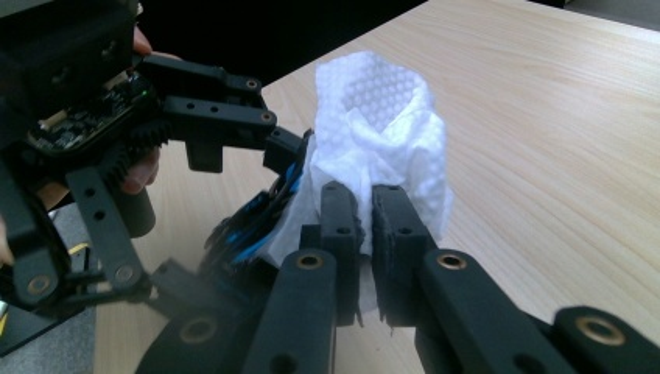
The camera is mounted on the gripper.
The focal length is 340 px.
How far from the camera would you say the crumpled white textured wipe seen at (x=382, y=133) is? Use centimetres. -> 10.4 centimetres
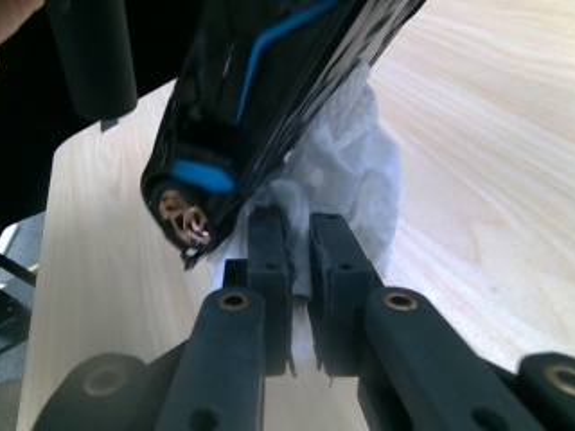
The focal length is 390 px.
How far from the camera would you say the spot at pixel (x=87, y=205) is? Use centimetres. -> 31.8 centimetres
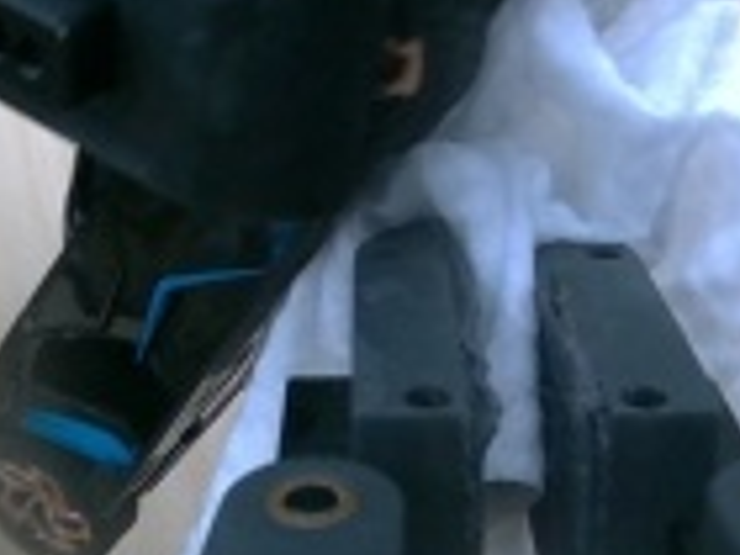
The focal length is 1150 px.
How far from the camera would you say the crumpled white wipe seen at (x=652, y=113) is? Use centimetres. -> 10.0 centimetres
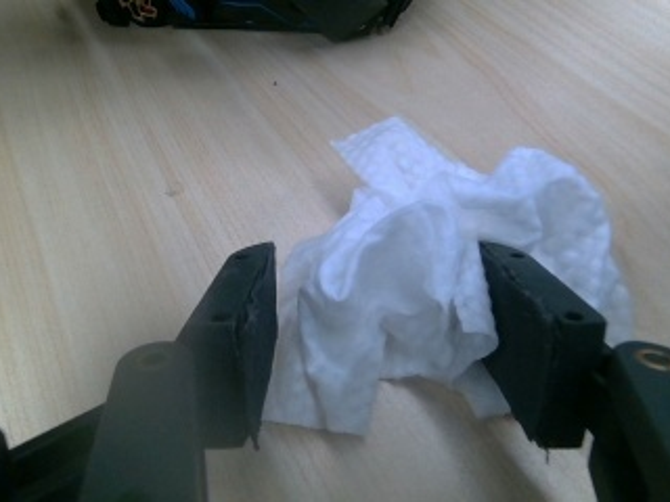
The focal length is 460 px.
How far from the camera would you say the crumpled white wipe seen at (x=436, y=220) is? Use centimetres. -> 9.1 centimetres
